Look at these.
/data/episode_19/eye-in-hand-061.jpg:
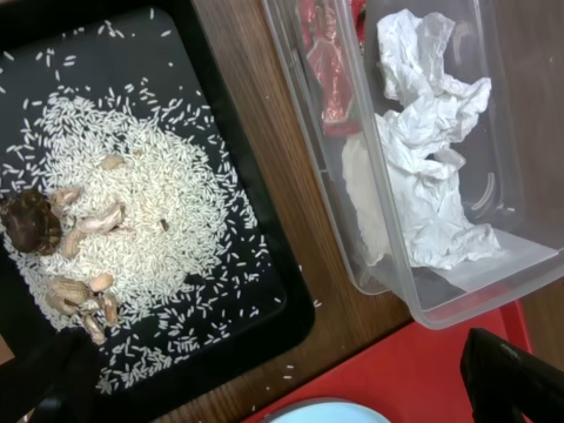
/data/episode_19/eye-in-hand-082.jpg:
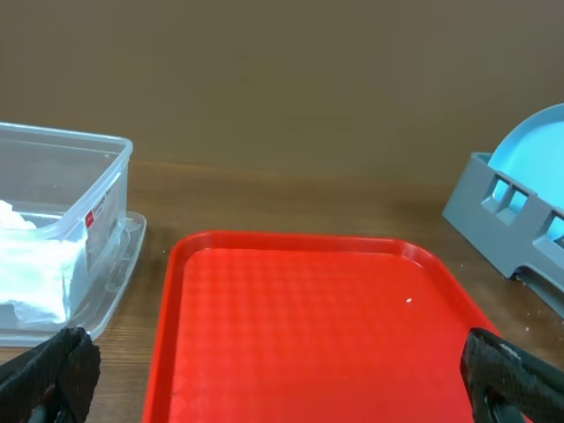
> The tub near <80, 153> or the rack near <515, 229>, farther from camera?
the rack
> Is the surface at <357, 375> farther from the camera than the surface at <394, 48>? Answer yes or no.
no
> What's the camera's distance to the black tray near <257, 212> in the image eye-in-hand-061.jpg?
about 0.302 m
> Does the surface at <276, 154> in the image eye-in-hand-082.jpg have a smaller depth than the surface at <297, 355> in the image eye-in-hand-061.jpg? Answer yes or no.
no
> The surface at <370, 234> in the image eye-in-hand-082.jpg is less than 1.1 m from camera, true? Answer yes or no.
yes
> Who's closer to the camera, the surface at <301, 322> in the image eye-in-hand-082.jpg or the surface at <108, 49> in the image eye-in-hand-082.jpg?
the surface at <301, 322> in the image eye-in-hand-082.jpg
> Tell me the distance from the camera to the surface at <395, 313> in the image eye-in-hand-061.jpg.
about 0.356 m
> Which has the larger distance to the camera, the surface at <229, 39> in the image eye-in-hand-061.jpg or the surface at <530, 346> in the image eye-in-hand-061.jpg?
the surface at <530, 346> in the image eye-in-hand-061.jpg
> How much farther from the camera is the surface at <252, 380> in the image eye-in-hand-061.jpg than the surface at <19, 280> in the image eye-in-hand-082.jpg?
0.045 m
